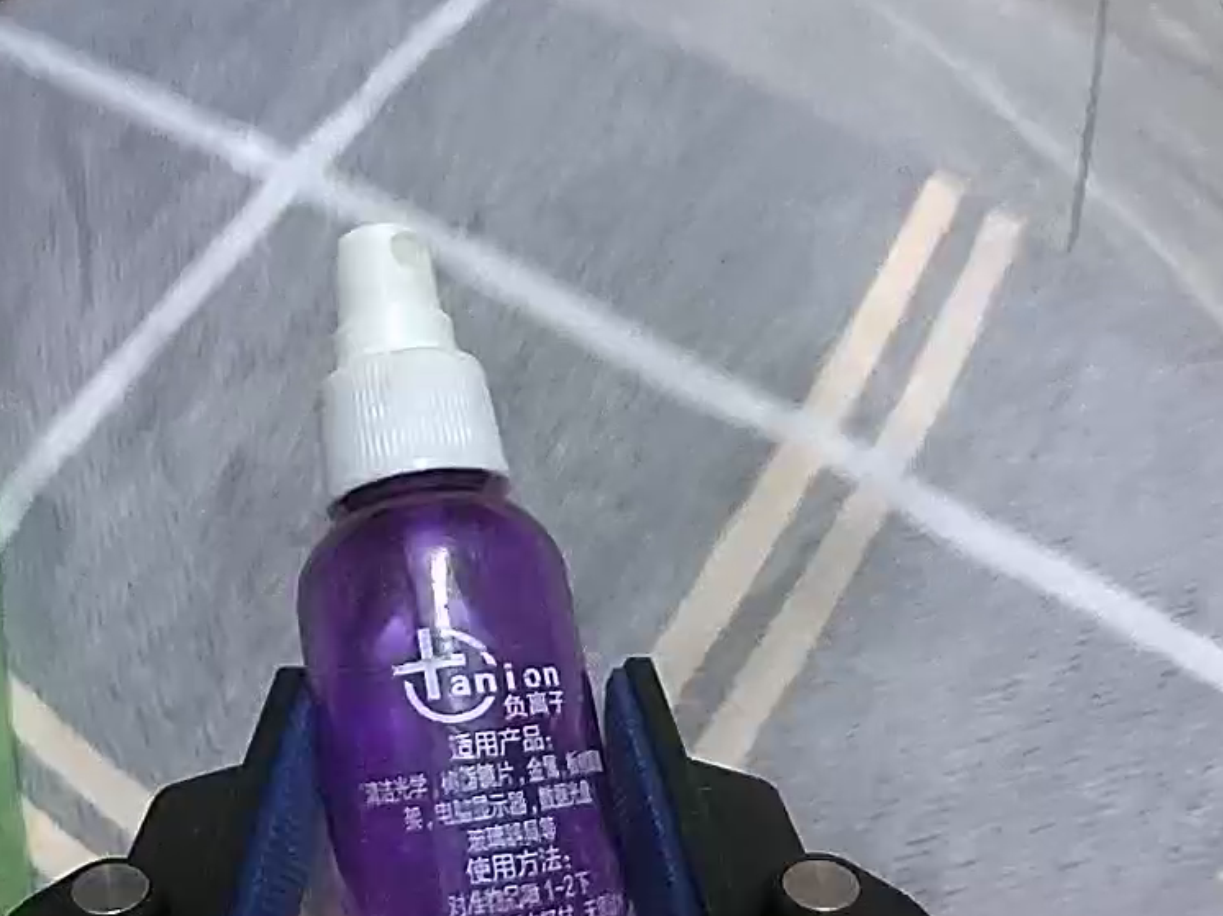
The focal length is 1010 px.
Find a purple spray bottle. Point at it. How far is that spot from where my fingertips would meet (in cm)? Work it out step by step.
Where the fingertips would meet: at (481, 728), depth ≈ 12.9 cm
Purple spray bottle: at (469, 775), depth ≈ 9.5 cm
Forward = object depth - fingertip depth = 9.5 - 12.9 = -3.4 cm
Right of the fingertips ≈ -0.1 cm
Down from the fingertips ≈ -0.5 cm
Total distance = sqrt(forward^2 + right^2 + down^2) = sqrt((-3.4)^2 + (-0.1)^2 + (-0.5)^2) = 3.4 cm
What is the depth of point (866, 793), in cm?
14.6
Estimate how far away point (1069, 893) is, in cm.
13.4
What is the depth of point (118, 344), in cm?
18.9
